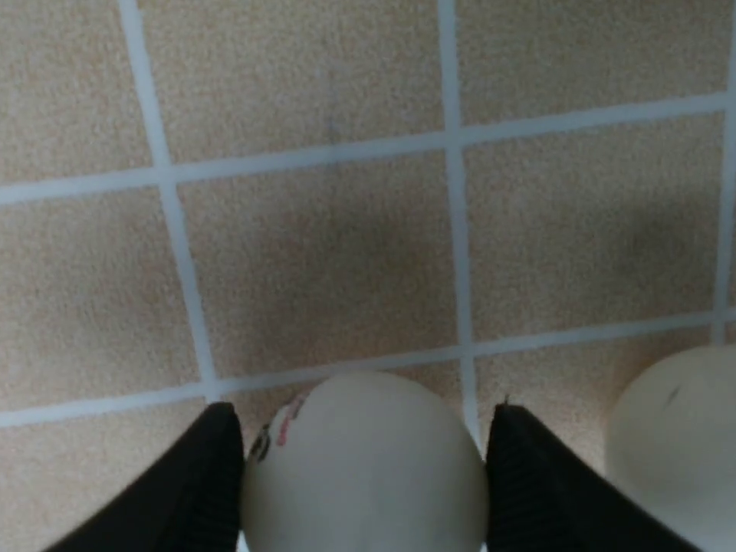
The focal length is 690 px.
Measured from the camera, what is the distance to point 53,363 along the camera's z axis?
0.120 m

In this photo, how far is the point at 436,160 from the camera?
11.6 centimetres

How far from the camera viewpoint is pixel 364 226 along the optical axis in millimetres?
118

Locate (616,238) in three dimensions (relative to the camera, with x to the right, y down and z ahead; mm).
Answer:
(44, -7, 124)

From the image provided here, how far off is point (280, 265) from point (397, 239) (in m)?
0.021

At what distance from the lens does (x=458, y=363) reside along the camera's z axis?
0.422 feet

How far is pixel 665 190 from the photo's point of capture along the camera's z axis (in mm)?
122

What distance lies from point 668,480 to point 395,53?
0.258 feet

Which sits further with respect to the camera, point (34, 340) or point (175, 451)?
point (34, 340)

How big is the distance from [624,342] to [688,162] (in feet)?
0.112

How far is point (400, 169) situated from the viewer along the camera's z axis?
116 millimetres

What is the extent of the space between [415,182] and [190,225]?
1.50 inches

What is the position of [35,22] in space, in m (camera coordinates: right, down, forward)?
(-0.049, -0.038, 0.102)

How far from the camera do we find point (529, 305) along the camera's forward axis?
126 millimetres

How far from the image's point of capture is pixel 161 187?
11.2cm

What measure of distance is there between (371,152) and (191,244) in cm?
3.4

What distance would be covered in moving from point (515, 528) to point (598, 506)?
21mm

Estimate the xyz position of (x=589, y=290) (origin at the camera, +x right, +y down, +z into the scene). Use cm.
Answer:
(4.0, 0.3, 12.7)

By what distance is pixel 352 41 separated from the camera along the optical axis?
0.355 ft
